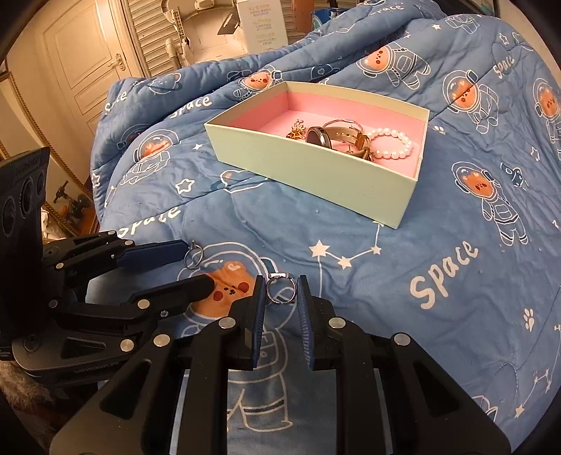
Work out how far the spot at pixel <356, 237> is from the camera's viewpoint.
I'd say 14.4cm.
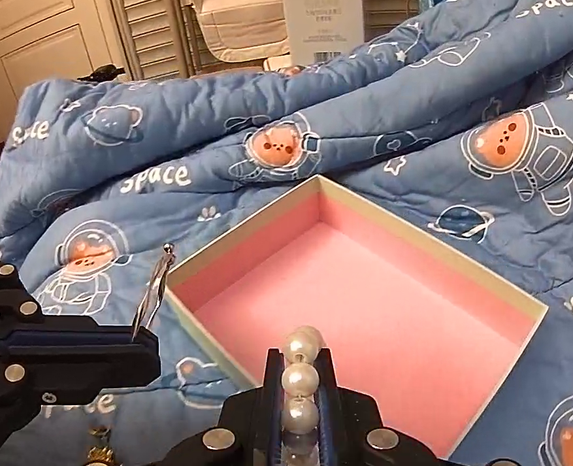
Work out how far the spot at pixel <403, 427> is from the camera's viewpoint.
I'd say 20.9cm.
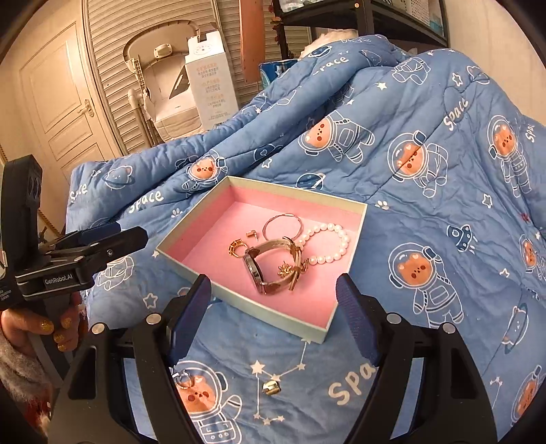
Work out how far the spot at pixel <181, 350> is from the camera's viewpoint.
I'd say 6.5cm.
